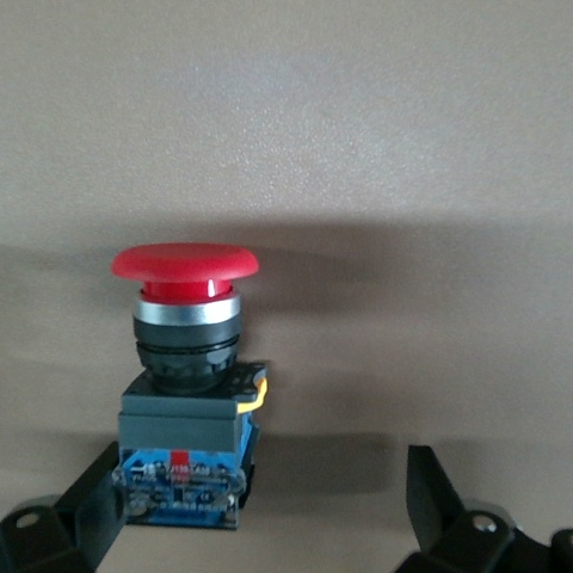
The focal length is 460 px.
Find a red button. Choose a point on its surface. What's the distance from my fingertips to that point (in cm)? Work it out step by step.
Where the fingertips would meet: at (275, 456), depth ≈ 16.4 cm
Red button: at (179, 273), depth ≈ 11.3 cm
Ahead = object depth − fingertip depth = 11.3 − 16.4 = -5.1 cm
Right of the fingertips ≈ -2.0 cm
Down from the fingertips ≈ -6.3 cm
Distance = √(ahead² + right² + down²) = √((-5.1)² + (-2.0)² + (-6.3)²) = 8.3 cm
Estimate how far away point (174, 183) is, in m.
0.142
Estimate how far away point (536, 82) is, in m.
0.133
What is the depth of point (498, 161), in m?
0.137
